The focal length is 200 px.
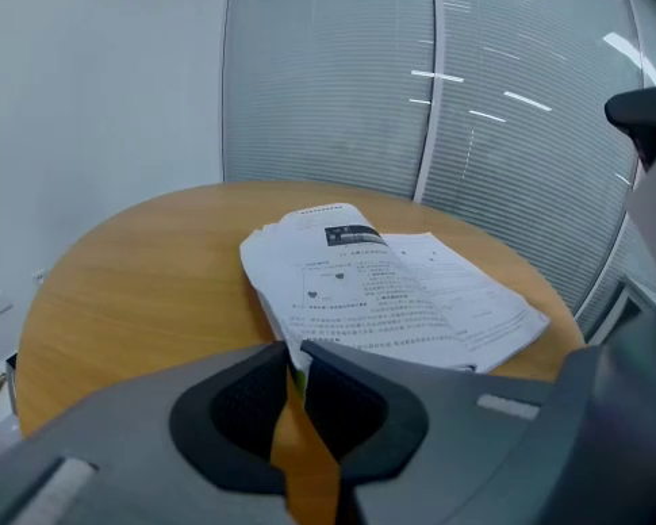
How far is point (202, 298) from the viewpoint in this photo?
0.581ft

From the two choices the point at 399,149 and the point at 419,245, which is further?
the point at 399,149

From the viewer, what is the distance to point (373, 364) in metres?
0.083

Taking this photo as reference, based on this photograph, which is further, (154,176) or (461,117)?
(154,176)

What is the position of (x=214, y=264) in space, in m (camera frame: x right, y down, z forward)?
(-0.141, 0.004, 0.229)

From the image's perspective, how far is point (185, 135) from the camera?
2.745 feet

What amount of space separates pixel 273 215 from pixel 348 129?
0.650 m

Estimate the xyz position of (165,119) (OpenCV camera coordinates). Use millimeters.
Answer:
(-841, -763, 714)

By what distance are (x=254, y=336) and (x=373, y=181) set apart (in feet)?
2.849

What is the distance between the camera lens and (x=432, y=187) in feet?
2.633

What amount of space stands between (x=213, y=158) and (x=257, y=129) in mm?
358

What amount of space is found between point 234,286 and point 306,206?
13.27 inches

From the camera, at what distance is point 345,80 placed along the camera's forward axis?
68.6 cm

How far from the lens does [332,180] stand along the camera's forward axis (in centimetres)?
92.2

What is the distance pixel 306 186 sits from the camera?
28.73 inches

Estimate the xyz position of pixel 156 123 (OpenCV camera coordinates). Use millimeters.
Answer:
(-876, -727, 685)

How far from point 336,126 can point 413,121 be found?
32.8cm

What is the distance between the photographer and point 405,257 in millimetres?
299

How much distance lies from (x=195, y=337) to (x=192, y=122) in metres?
1.271

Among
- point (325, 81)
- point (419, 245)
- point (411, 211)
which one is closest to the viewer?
point (419, 245)

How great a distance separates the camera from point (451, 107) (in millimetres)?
630

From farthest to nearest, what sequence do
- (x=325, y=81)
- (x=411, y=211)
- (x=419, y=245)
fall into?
(x=325, y=81), (x=411, y=211), (x=419, y=245)
